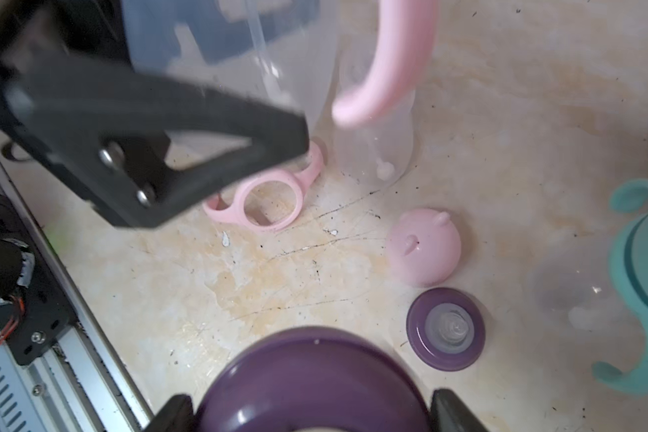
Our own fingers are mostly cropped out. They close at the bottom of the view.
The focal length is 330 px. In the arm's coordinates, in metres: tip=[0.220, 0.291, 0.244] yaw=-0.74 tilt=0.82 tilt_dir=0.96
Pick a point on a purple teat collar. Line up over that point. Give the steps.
Purple teat collar: at (292, 378)
Spot straight below the gripper: (310, 422)
Gap right in the picture ≈ -0.001 m
Gap up in the picture ≈ 0.011 m
Picture right, in the arm's axes = (cos(yaw), sin(yaw)) = (cos(-0.74), sin(-0.74)) = (0.738, -0.674)
Picture up, in the arm's axes = (-sin(yaw), cos(yaw)) = (0.674, 0.738)
Move = gap right × picture right + gap up × picture up = -0.001 × (0.738, -0.674) + 0.011 × (0.674, 0.738) = (0.007, 0.009) m
Target = tip + move = (0.220, 0.291) + (0.007, 0.009) = (0.227, 0.300) m
Distance to move = √(0.007² + 0.009²) = 0.011 m
Lined up before the move (within 0.02 m)? 0.011 < 0.02, so yes
